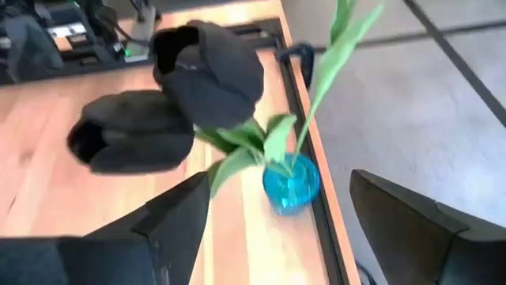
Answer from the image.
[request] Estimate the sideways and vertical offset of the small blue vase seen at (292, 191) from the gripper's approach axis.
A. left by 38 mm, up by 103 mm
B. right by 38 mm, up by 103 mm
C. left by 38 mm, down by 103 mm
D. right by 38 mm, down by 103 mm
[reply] D. right by 38 mm, down by 103 mm
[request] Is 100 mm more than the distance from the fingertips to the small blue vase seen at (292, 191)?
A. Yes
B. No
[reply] B. No
